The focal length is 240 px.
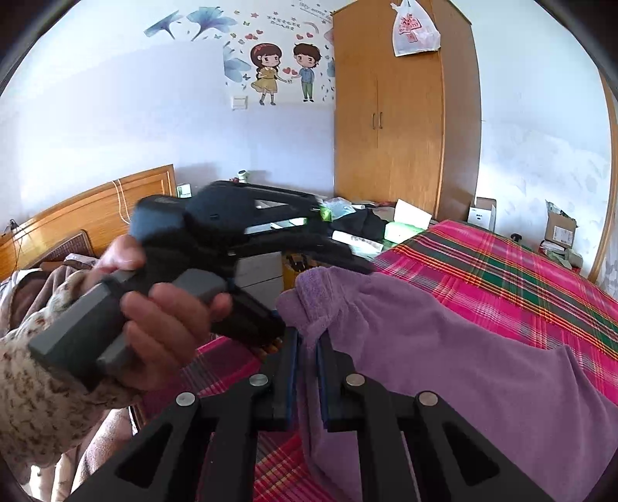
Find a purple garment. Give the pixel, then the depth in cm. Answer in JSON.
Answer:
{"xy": [463, 347], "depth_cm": 16.7}

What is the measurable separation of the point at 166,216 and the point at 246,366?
139 millimetres

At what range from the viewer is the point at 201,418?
0.063 metres

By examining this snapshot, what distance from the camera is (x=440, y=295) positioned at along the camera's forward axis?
10.67 inches

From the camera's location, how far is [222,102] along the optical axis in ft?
3.322

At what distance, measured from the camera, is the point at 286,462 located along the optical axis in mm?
118

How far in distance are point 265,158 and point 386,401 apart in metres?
1.451

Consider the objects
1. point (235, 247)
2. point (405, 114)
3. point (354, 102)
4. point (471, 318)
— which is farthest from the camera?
point (354, 102)

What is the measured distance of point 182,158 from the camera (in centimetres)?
105.2

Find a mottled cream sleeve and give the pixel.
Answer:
(42, 386)

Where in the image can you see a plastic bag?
(415,30)

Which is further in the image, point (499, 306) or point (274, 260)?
point (274, 260)

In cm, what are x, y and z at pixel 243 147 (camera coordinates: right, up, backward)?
(-36.0, 70.8, -120.2)

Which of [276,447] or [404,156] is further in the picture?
[404,156]

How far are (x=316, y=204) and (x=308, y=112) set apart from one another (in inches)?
59.06

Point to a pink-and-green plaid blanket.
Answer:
[513, 263]

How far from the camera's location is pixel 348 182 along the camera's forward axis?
147.3 cm

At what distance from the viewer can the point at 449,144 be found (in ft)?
2.829

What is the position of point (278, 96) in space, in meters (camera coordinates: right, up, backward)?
(-0.169, 1.052, -1.148)

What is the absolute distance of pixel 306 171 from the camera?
147.3 centimetres

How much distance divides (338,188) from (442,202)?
76.7 centimetres
